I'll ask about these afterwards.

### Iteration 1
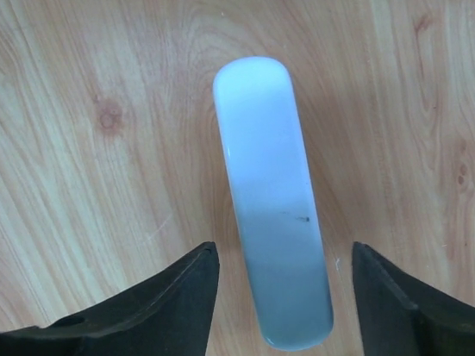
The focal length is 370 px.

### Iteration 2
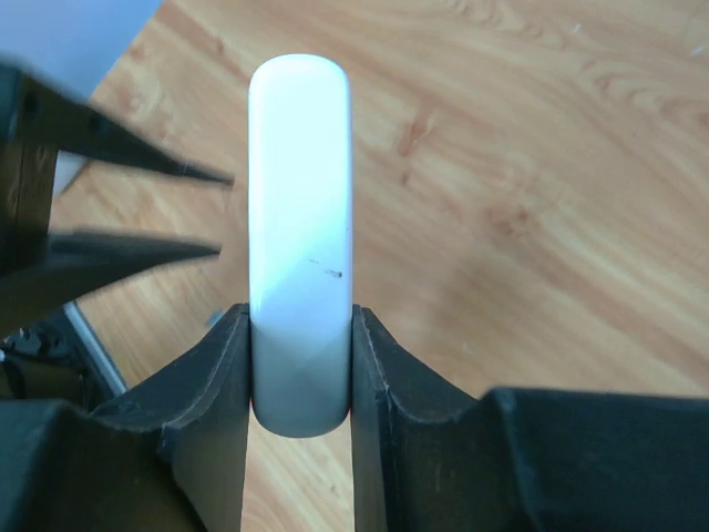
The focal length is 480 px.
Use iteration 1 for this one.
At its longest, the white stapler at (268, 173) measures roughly 10.0 centimetres.
